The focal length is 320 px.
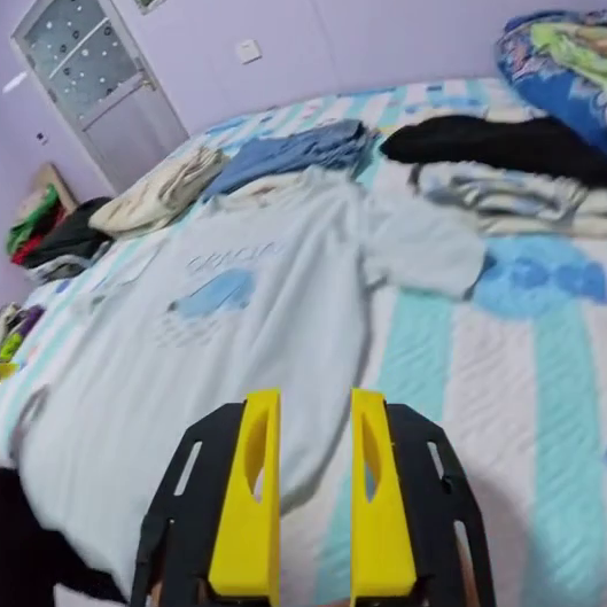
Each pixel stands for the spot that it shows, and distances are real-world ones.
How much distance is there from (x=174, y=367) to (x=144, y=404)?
0.200 ft

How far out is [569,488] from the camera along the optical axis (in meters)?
0.159

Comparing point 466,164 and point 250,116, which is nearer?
point 466,164

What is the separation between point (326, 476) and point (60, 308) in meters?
0.831

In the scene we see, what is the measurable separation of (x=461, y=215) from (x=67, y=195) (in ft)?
9.172

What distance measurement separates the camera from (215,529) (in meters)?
0.059

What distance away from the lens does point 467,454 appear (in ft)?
0.671

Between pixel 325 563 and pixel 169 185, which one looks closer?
pixel 325 563

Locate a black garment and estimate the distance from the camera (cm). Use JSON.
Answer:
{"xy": [508, 144], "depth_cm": 37.3}

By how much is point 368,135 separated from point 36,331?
0.949 m

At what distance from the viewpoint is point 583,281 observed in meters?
0.295

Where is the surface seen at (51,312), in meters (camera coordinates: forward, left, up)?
(0.732, 0.670, 0.020)

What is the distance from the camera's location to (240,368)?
35.1 cm

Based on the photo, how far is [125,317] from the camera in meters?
0.540

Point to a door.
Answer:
(90,80)

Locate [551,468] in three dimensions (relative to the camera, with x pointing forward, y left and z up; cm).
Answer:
(17.5, -18.6, -10.9)

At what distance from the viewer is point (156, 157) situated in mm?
1923

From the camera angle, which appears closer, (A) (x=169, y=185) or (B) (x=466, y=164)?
(B) (x=466, y=164)

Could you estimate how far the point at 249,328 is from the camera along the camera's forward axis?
0.393 metres
